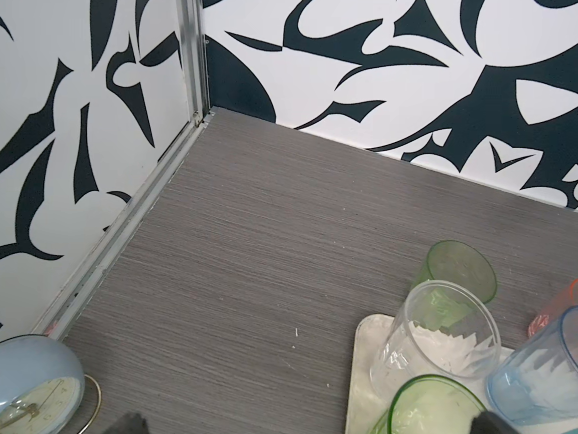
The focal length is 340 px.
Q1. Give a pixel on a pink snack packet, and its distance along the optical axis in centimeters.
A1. Not in the image.

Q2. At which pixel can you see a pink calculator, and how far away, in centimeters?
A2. No pink calculator in view.

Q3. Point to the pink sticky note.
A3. Not in frame.

